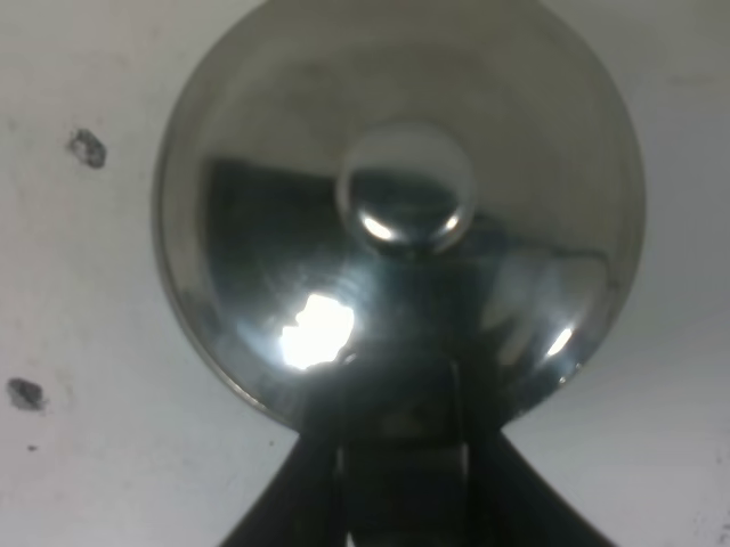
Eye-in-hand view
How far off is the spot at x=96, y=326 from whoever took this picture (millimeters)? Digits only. 197
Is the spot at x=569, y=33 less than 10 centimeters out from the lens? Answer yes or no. no
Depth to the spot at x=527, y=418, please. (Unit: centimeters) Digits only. 19.2
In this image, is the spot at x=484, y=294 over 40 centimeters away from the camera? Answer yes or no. no
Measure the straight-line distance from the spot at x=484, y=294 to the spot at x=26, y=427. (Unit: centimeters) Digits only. 13.2
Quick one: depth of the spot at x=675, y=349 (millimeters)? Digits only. 192
